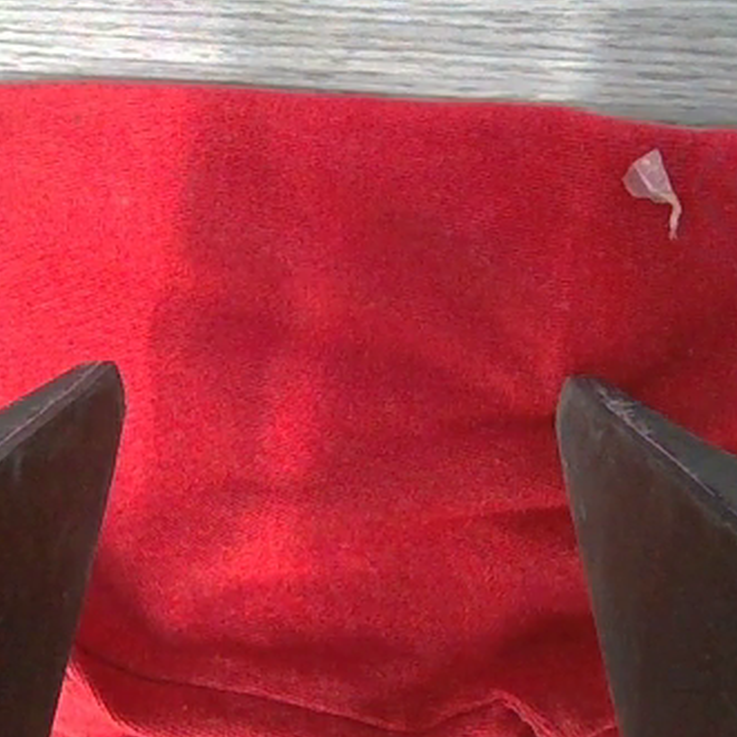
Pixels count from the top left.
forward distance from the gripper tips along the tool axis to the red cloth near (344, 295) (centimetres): 2
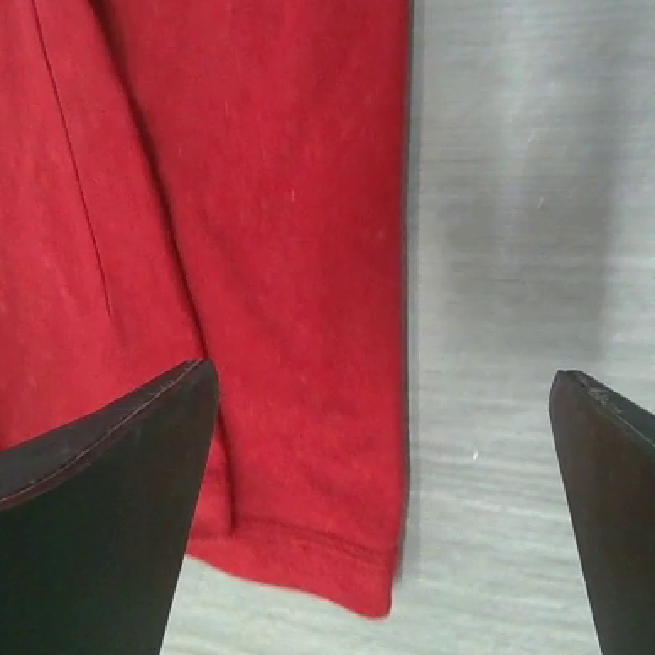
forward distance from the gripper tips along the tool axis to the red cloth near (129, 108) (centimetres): 10
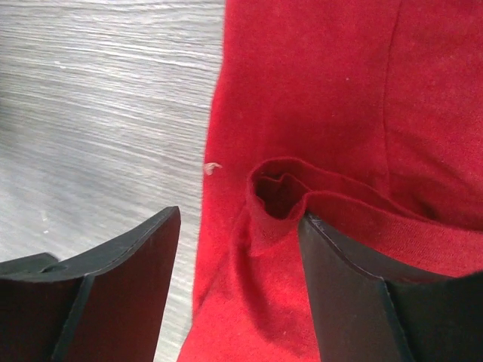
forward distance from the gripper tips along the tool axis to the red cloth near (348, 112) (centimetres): 3
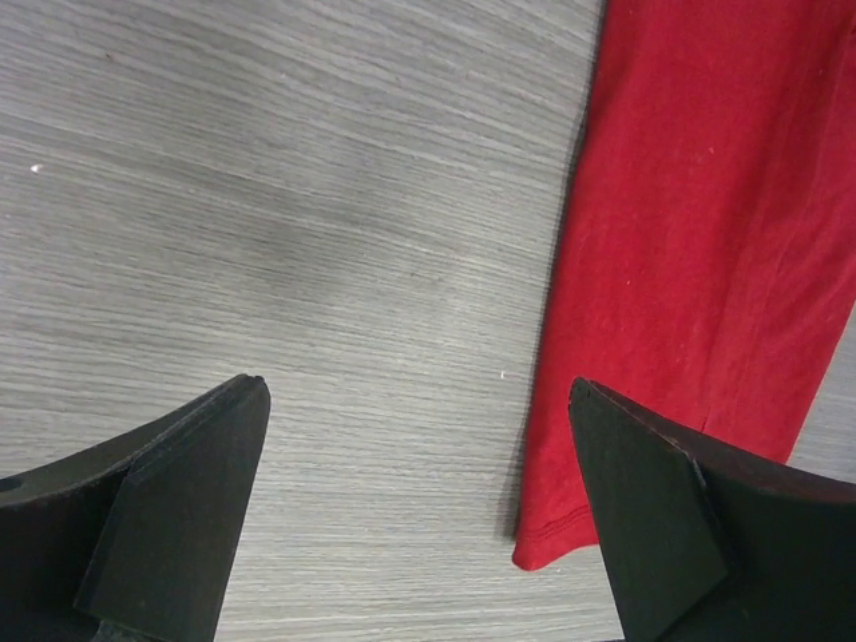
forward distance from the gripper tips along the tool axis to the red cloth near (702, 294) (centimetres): 11
